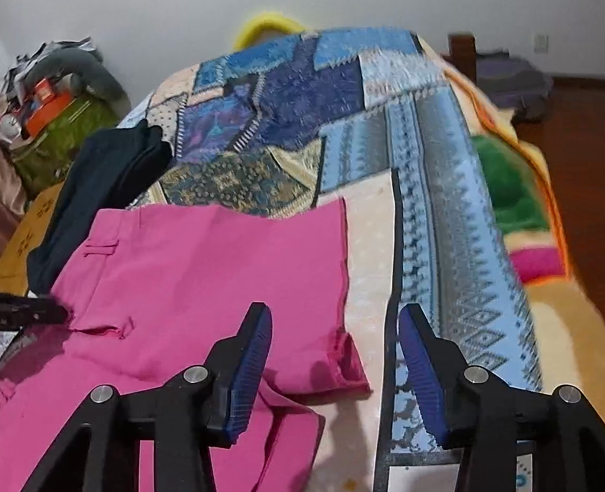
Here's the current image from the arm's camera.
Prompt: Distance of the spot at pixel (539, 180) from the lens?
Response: About 0.242 m.

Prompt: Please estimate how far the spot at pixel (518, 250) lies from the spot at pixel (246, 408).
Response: Looks like 0.222 m.

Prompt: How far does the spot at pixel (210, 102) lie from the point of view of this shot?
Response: Depth: 0.623 m.

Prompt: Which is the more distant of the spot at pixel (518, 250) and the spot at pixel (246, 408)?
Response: the spot at pixel (518, 250)

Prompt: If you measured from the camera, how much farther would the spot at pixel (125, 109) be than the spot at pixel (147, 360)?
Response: 1.366 m farther.

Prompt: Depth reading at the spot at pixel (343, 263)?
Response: Looks like 0.273 m.

